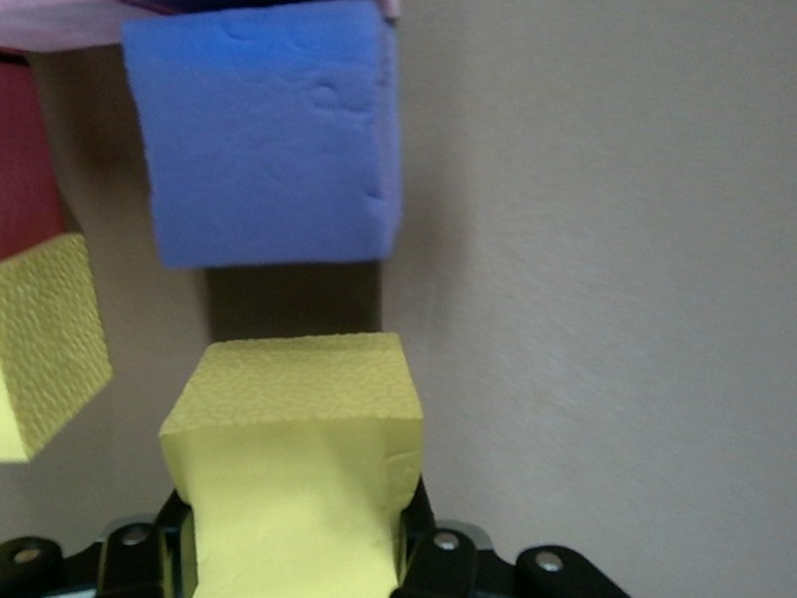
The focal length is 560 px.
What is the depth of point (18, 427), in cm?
17.1
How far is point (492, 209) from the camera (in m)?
0.183
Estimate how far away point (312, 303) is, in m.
0.202
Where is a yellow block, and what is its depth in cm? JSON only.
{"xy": [294, 494], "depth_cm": 12.5}
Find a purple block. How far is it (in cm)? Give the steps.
Position in the image: (265, 141)
Edges: (258, 6), (268, 262)
Size in pixels = √((268 − 258)² + (262 − 6)²) = 256 px
Real size ≈ 5.8 cm
Depth = focal length × real size ÷ size in pixels = 560 × 5.8 ÷ 256 = 12.7 cm
